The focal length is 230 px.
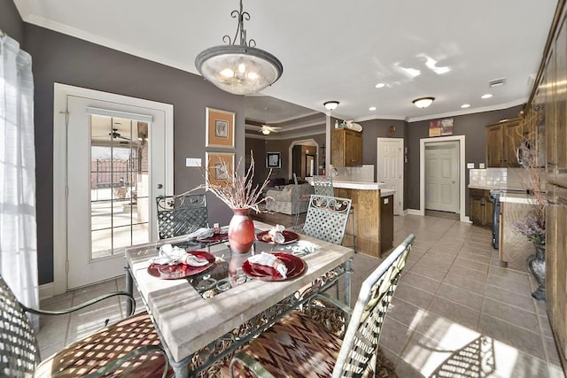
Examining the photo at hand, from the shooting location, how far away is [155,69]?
280cm

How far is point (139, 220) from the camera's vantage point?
275 cm

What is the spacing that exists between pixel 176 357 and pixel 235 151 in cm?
311

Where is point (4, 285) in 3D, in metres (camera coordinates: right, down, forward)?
(-1.06, 0.37, 0.87)

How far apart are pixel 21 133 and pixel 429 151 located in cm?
814

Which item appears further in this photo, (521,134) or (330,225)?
(521,134)

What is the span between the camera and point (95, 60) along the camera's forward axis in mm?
2395

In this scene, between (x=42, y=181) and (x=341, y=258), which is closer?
(x=341, y=258)

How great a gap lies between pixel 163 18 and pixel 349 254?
8.63ft

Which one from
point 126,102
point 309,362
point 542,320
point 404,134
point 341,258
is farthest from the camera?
point 404,134

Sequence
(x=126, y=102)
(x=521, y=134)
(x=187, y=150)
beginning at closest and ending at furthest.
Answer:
(x=126, y=102) < (x=187, y=150) < (x=521, y=134)

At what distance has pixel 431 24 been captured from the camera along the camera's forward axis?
2.23 metres

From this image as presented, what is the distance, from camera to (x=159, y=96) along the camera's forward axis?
2.82m

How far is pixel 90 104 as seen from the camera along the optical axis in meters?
2.37

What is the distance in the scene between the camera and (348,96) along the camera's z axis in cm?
439

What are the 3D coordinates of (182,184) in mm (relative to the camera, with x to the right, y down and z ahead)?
(-1345, -59, 3041)

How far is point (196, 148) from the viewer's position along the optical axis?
10.3ft

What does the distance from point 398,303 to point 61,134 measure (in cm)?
362

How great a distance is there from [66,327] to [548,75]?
4.26 meters

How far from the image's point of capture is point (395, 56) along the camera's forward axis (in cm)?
284

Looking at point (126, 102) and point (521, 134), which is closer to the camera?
point (126, 102)

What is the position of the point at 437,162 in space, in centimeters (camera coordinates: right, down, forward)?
(455, -79, 674)

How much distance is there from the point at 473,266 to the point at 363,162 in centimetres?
382
